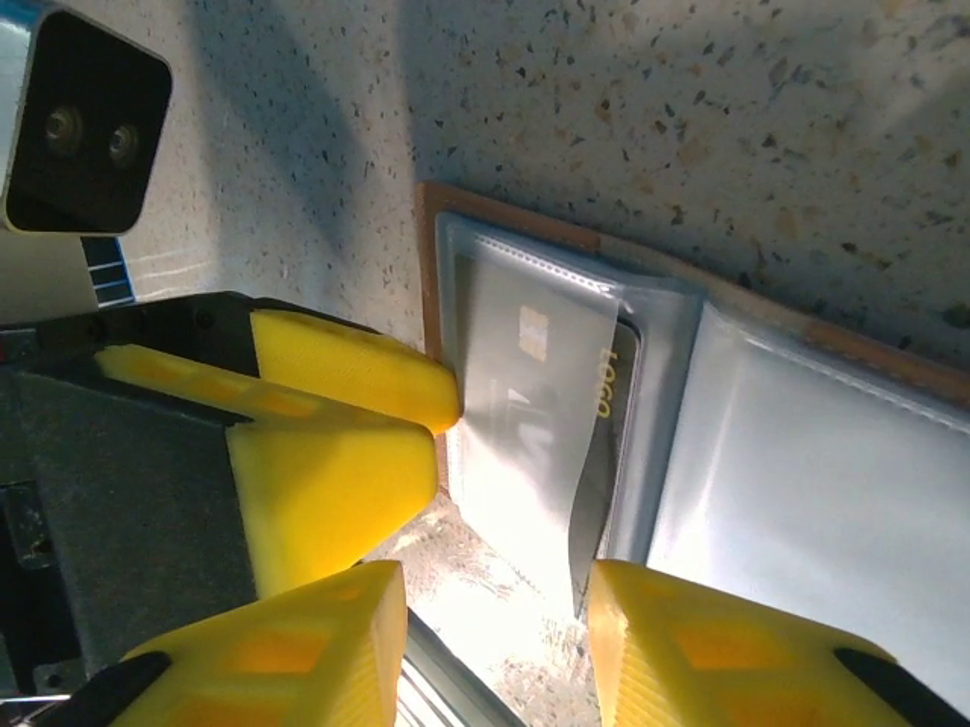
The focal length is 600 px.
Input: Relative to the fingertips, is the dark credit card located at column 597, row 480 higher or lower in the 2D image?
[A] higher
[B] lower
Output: A
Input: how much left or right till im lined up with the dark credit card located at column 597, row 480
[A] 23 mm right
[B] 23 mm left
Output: A
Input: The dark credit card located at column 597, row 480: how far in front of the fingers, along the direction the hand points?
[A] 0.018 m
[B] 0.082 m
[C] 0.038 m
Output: C
